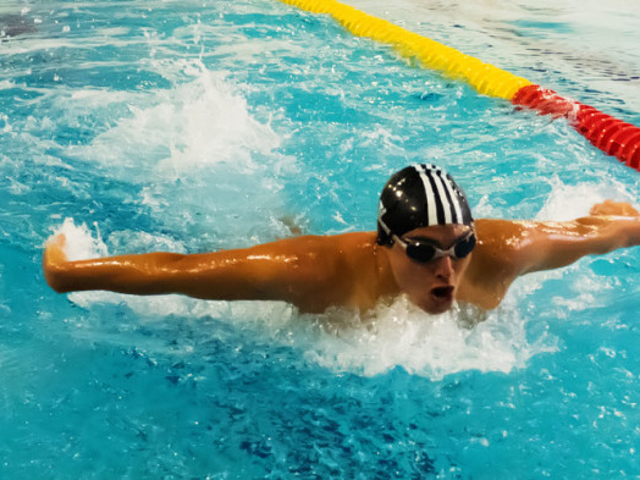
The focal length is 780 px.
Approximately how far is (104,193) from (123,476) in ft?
7.60

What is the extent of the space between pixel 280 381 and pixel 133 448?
2.03ft

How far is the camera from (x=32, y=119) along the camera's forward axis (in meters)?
5.77

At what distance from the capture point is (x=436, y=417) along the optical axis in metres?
2.97

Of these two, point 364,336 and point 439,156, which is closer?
point 364,336

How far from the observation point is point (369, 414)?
2.97 metres

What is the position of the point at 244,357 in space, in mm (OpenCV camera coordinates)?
(-310, 485, 3240)

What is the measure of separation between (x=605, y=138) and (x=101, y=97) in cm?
381

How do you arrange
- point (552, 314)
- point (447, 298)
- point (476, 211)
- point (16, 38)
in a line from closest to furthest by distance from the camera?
point (447, 298), point (552, 314), point (476, 211), point (16, 38)

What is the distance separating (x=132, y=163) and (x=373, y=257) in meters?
2.59

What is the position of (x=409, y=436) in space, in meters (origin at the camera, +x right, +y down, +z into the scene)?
(0.33, 0.72, 2.86)

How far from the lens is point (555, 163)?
501 centimetres

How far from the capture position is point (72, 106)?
6.03 m

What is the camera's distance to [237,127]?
18.1 feet

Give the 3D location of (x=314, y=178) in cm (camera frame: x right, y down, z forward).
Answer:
(-3, -38, 486)

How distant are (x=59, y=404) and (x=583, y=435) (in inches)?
77.8

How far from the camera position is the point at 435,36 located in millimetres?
8186

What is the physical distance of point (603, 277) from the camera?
12.4 feet

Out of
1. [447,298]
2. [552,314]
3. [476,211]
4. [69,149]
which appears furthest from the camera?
[69,149]

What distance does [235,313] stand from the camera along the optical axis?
11.3 ft

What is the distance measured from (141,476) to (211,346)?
2.42 ft

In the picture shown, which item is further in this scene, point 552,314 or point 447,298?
point 552,314
